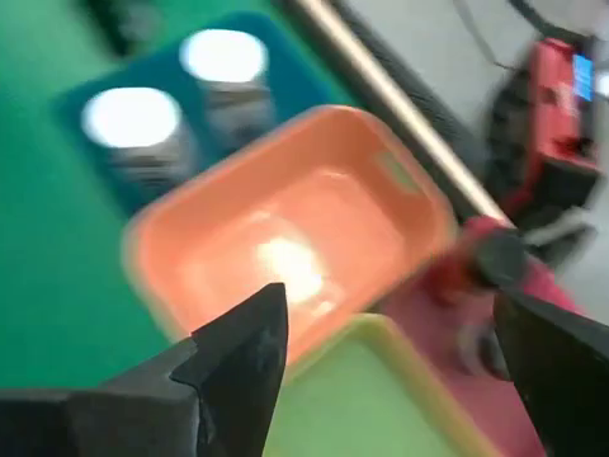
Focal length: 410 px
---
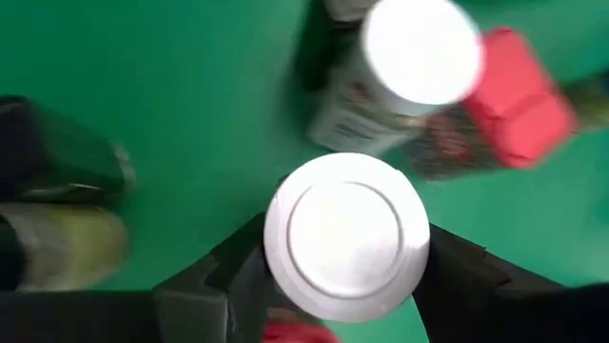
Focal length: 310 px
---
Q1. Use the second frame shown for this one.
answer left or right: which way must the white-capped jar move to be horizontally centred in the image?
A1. Left.

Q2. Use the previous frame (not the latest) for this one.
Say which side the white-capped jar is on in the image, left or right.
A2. Left.

